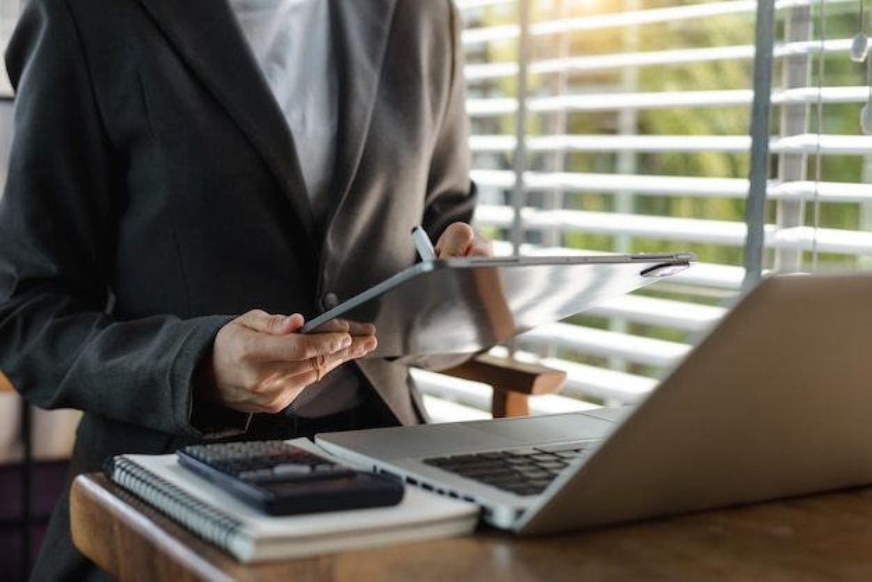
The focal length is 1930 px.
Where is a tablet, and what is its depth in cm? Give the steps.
Position in the image: (488, 300)
Endpoints: (301, 330), (694, 261)
Apparent size = sqrt((694 - 301)^2 + (330 - 261)^2) = 399 px
True size: about 27.1 cm
Distance from the camera = focal length * true size / apparent size = 1930 * 27.1 / 399 = 131.1 cm
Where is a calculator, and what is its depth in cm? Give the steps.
Position in the image: (287, 476)
Endpoints: (176, 454), (401, 499)
Apparent size = sqrt((401 - 176)^2 + (499 - 454)^2) = 229 px
True size: about 12.9 cm
Distance from the camera = focal length * true size / apparent size = 1930 * 12.9 / 229 = 108.7 cm
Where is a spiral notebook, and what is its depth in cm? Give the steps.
Position in the image: (282, 531)
Endpoints: (109, 478), (471, 531)
Apparent size = sqrt((471 - 109)^2 + (531 - 478)^2) = 366 px
True size: about 20.1 cm
Distance from the camera = focal length * true size / apparent size = 1930 * 20.1 / 366 = 106.0 cm
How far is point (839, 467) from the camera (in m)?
1.192
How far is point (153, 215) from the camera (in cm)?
162.7
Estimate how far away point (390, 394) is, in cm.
171.2
